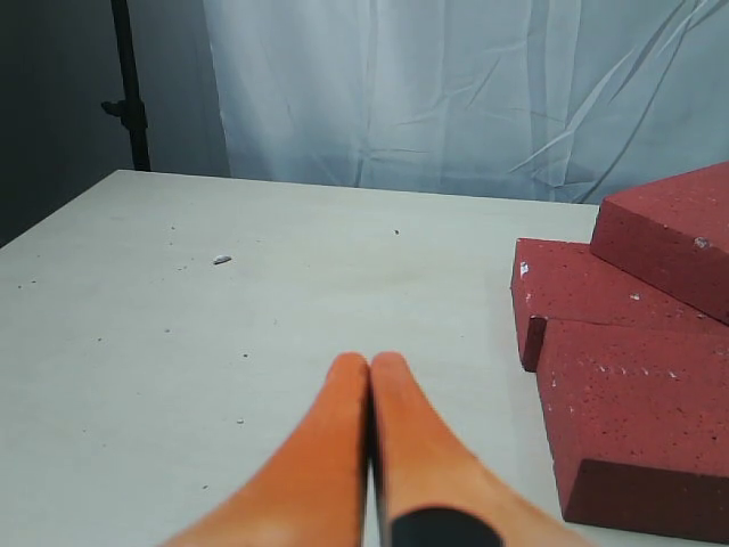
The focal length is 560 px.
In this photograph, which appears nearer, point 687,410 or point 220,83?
point 687,410

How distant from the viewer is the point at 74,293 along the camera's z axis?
1.590 feet

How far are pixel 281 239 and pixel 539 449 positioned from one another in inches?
13.00

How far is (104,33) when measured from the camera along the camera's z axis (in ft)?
2.485

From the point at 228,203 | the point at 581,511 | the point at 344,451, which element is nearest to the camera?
the point at 344,451

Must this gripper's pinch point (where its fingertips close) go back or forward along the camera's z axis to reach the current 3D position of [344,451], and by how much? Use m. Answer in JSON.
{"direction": "back", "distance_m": 0.041}

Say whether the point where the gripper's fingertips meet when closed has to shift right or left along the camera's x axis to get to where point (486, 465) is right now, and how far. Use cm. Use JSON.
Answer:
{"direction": "right", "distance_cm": 7.1}

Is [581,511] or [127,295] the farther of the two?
[127,295]

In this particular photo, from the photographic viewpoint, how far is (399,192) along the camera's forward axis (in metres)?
0.697

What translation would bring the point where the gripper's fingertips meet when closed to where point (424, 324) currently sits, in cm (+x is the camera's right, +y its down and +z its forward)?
(4.8, 3.0, 33.3)

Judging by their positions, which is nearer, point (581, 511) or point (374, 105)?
point (581, 511)

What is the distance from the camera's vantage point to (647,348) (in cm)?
35.5

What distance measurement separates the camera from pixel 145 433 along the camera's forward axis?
13.74 inches

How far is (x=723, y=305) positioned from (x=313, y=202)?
0.424 m

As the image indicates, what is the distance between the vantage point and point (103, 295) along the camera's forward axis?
48.2 centimetres

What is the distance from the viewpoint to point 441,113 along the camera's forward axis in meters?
0.700

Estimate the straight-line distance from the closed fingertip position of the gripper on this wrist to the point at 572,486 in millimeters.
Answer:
220

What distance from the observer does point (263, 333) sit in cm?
43.9

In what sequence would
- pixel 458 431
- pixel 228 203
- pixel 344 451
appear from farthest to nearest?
1. pixel 228 203
2. pixel 458 431
3. pixel 344 451

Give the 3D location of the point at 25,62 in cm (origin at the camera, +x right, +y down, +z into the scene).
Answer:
(-46.7, -25.7, 78.4)

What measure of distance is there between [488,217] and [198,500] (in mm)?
436

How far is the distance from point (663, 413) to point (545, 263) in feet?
0.521

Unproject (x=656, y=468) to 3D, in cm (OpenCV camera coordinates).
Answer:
(14.2, 10.7, 27.4)

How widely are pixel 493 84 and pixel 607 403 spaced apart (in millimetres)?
461

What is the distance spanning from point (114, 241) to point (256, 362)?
25.2 centimetres

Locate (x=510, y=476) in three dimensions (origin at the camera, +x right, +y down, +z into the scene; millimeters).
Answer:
(85, 131, 325)

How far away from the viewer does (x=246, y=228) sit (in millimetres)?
598
